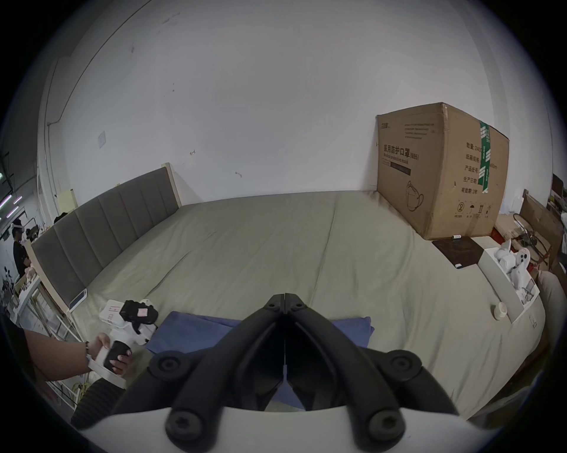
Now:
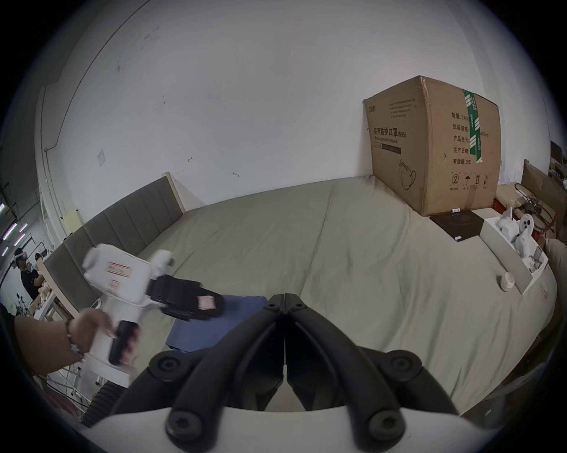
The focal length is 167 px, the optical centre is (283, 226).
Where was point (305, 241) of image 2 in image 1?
[310, 254]
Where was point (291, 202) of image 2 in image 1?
[294, 210]
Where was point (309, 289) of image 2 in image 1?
[315, 305]
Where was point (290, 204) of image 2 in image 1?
[293, 212]
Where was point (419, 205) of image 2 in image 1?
[423, 228]
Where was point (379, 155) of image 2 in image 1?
[386, 173]
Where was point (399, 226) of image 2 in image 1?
[403, 248]
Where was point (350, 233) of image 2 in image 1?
[356, 251]
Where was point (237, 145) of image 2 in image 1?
[243, 144]
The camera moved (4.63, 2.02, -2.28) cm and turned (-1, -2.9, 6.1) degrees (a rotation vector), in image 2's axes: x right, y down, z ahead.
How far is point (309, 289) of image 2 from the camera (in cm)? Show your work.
In image 1: (315, 305)
Lens distortion: too large to triangulate
Estimated depth: about 36.1 cm
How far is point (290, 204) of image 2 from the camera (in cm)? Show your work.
In image 1: (293, 212)
Lens distortion: small
Corrected for the turn = (293, 212) rotated by (1, 2.9, -6.1) degrees = (300, 208)
Parallax in x = 300 - 290 = 10 px
Pixels from centre = 300 - 283 = 17 px
Depth = (focal length * move right - pixels from centre * move ahead) / parallax = (167 * 4.63 - 17 * (-2.28)) / 10 = (773.21 - (-38.76)) / 10 = 811.97 / 10 = 81.2 cm
